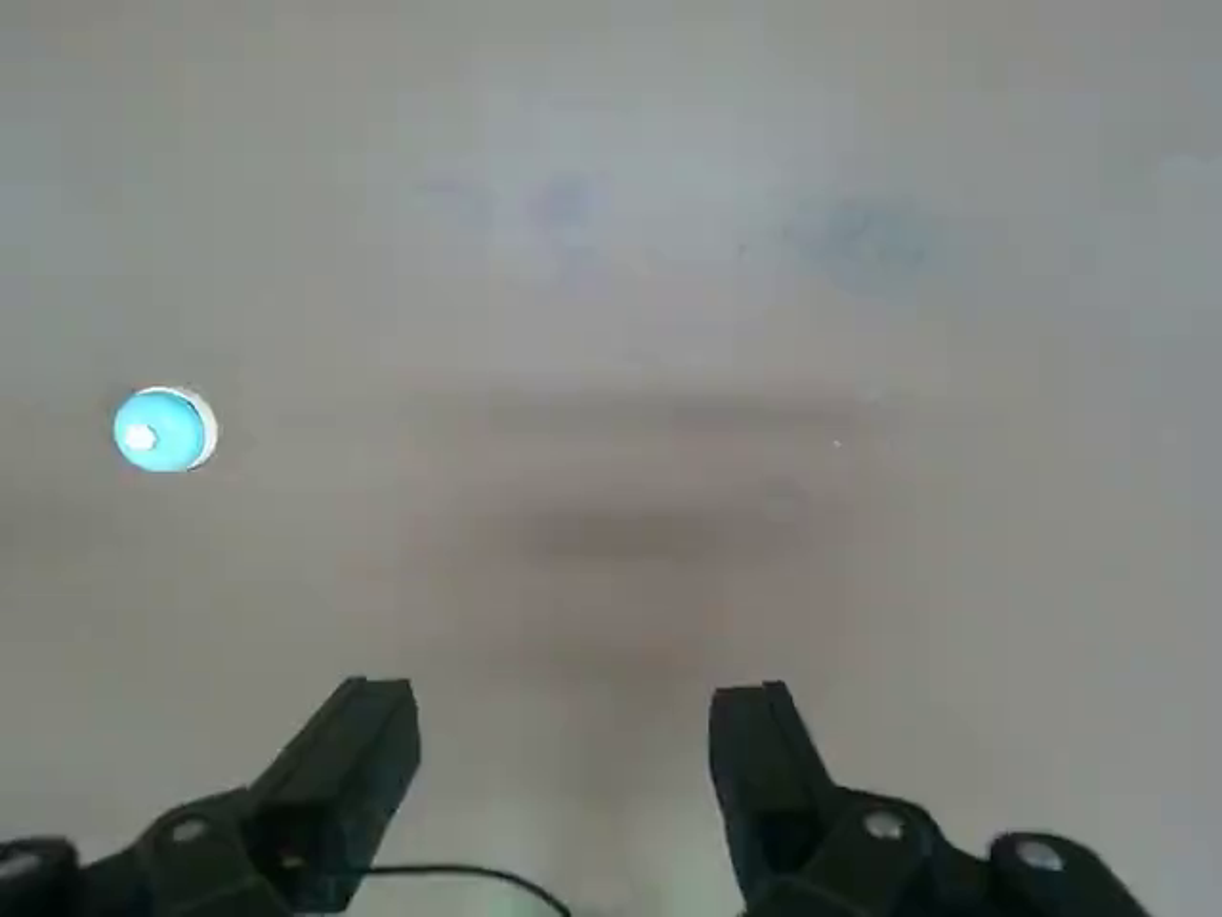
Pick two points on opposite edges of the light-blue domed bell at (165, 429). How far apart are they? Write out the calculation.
True span ≈ 6.0 cm
Opposite edges: (165, 386), (165, 470)
Apparent span = 470 − 386 = 84 px
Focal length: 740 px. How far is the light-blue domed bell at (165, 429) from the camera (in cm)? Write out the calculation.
Depth = focal length × true span / apparent span = 740 × 6.0 / 84 = 52.9 cm
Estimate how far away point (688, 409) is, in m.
0.539
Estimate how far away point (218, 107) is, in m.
0.489
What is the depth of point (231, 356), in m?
0.532
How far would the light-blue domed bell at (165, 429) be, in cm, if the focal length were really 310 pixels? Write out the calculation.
Depth = focal length × true span / apparent span = 310 × 6.0 / 84 = 22.1 cm
